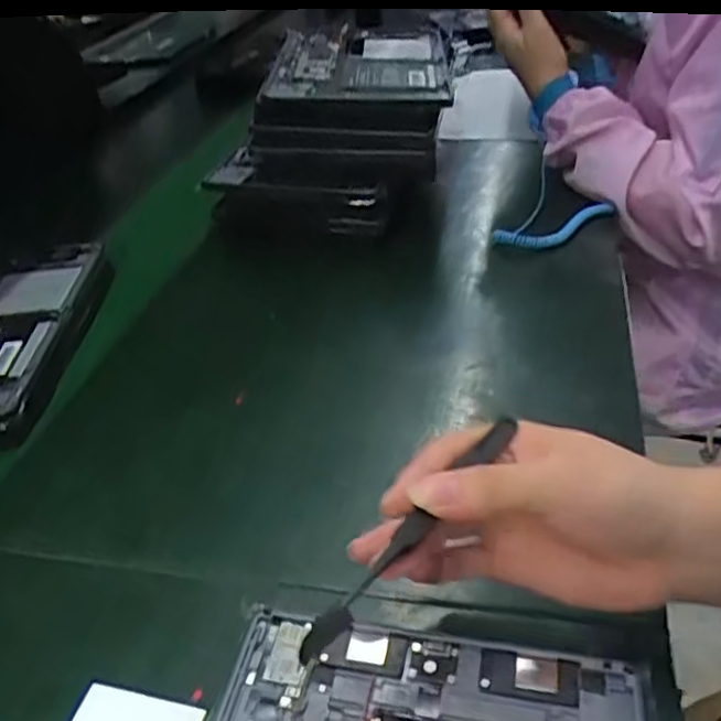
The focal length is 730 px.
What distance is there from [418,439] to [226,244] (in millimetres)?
289

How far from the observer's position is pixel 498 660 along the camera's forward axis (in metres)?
0.313

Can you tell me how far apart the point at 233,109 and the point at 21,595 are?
928 mm

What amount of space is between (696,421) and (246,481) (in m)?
0.673

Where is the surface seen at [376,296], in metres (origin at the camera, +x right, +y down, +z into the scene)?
(0.013, -0.054, 0.618)

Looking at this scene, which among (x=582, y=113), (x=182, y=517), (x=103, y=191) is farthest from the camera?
(x=103, y=191)

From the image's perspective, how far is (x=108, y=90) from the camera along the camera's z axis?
1254 mm

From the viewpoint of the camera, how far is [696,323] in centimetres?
82.0

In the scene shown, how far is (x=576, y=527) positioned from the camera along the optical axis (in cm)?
29.1

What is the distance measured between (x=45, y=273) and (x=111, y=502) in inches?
11.81

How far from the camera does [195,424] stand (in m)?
0.478

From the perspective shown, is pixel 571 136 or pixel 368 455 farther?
pixel 571 136

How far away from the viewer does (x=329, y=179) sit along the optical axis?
2.084ft

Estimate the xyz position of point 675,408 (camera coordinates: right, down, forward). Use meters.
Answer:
(0.379, 0.058, 0.886)

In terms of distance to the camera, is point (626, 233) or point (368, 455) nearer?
point (368, 455)

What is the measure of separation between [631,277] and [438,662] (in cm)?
62.0

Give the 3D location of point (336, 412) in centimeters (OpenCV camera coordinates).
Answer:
(-1.7, 3.7, 51.7)

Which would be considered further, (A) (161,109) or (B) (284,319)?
(A) (161,109)

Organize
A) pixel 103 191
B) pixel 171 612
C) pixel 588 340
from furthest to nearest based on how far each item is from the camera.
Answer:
pixel 103 191
pixel 588 340
pixel 171 612

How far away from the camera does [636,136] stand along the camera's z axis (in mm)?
654

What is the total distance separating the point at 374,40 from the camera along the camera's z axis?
722 millimetres

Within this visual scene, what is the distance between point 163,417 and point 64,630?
14.9 centimetres

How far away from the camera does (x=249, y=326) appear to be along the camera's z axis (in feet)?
1.883
